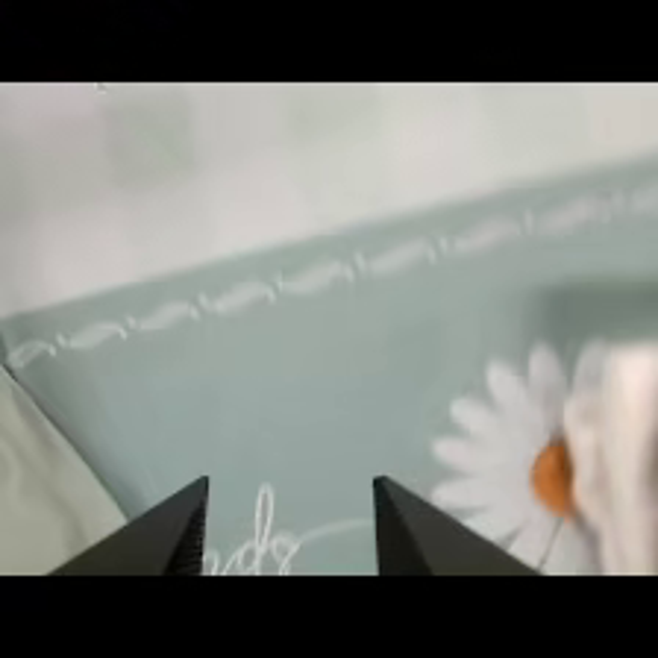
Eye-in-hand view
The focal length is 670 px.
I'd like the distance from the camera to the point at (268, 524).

0.328m, roughly.

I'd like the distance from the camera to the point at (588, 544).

0.293m, roughly.

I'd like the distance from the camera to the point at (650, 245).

0.285m, roughly.

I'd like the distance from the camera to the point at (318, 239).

0.308m, roughly.

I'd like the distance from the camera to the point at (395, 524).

0.170m, roughly.

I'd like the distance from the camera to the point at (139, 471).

0.336m, roughly.

